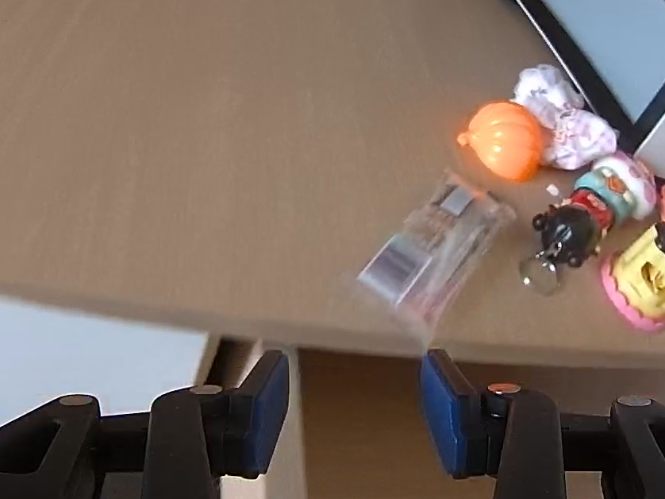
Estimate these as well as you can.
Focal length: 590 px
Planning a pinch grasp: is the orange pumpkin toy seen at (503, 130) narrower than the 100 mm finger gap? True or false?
True.
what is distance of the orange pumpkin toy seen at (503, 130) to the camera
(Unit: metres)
Around 0.354 m.
